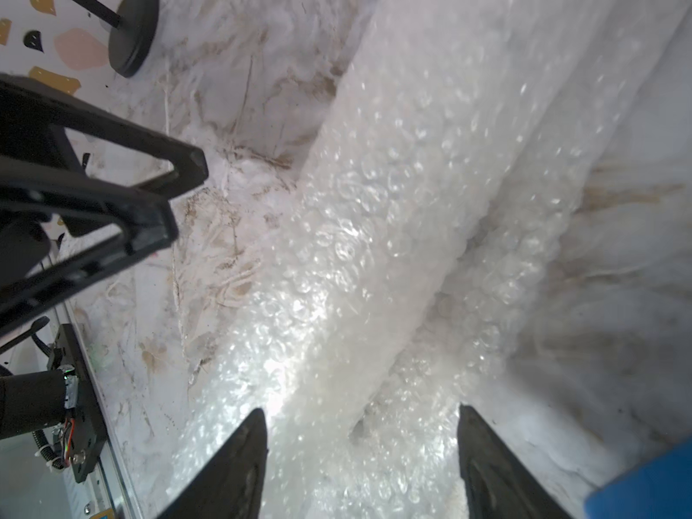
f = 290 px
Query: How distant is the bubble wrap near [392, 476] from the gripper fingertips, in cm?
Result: 8.4 centimeters
